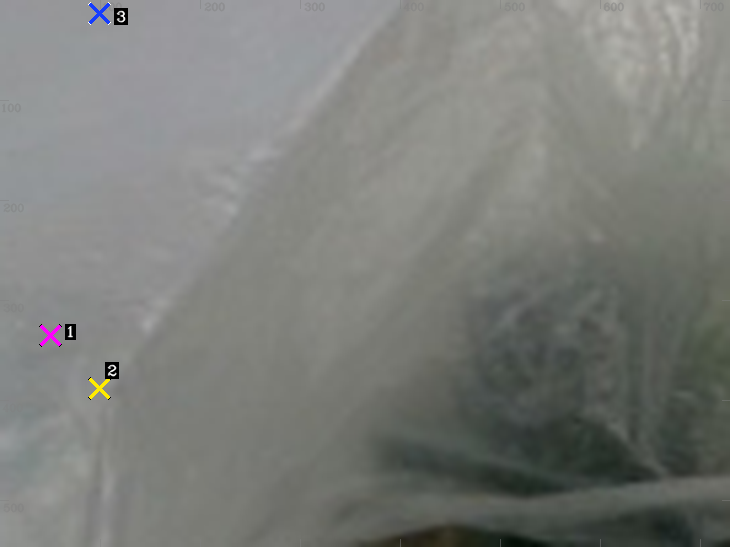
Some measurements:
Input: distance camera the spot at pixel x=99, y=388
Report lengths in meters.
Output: 0.184 m
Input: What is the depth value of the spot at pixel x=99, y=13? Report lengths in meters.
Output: 0.203 m
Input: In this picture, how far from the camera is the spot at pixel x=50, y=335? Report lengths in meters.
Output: 0.185 m
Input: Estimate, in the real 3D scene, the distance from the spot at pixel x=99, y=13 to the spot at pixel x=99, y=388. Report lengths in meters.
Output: 0.065 m
